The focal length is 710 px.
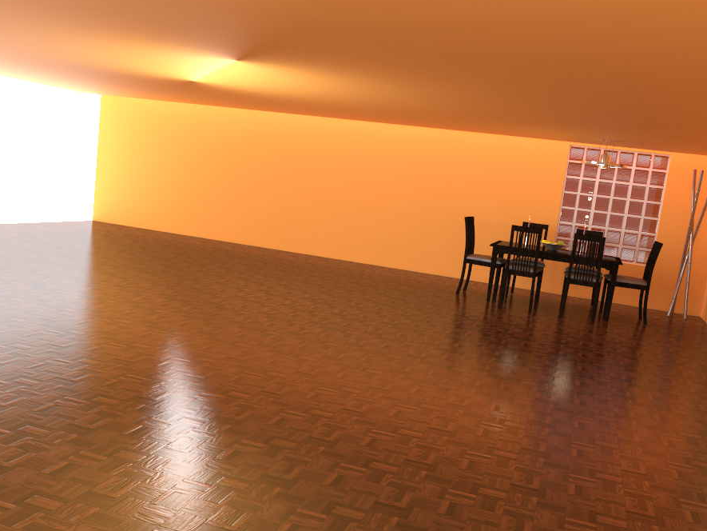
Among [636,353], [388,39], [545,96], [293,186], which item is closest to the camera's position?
[388,39]

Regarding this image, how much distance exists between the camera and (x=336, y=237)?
899 centimetres

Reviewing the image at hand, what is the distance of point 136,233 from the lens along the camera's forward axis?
925 centimetres

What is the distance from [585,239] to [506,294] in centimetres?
127

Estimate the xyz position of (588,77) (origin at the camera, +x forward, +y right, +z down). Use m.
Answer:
(3.55, 1.19, -0.95)

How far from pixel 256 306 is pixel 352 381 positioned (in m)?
1.85

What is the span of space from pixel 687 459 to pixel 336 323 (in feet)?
8.70

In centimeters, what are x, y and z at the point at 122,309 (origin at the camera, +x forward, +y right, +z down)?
(485, -156, 30)

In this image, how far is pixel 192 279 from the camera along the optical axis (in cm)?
634

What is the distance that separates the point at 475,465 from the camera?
283 cm

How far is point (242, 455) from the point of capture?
2.69 meters

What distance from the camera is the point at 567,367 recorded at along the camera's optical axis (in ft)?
15.3

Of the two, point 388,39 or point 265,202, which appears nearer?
point 388,39

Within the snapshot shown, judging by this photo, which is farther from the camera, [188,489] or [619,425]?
[619,425]

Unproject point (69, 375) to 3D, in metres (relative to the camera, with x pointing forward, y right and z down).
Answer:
(3.38, -1.34, 0.52)

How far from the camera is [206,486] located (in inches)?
94.5

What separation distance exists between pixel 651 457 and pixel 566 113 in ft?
9.12

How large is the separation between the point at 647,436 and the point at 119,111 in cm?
845

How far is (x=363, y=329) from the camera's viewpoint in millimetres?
5120

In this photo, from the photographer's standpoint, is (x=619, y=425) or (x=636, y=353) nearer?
(x=619, y=425)

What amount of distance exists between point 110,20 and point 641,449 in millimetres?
3339

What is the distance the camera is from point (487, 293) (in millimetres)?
7040

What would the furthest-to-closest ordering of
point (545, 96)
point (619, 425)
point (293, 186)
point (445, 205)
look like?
1. point (293, 186)
2. point (445, 205)
3. point (545, 96)
4. point (619, 425)
